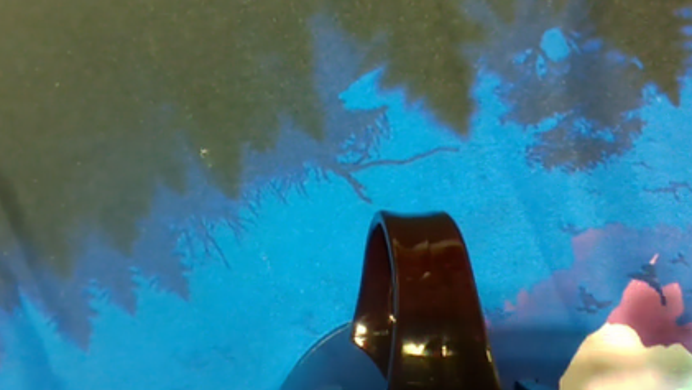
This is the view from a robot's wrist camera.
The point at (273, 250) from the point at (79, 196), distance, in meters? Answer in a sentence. The distance separating the point at (273, 250) and the point at (79, 196) is roughly 0.089 m.
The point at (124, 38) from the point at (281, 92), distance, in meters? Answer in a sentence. The distance separating the point at (124, 38) and the point at (281, 92) is roughly 0.074 m.
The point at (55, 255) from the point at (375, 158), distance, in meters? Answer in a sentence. The distance separating the point at (55, 255) and the point at (375, 158) is roughly 0.149 m.
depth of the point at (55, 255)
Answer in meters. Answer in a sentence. The point at (55, 255) is at a depth of 0.322 m.
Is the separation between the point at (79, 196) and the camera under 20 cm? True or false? False.
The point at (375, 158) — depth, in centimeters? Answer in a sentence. Relative to the camera, the point at (375, 158) sits at a depth of 33.9 cm.
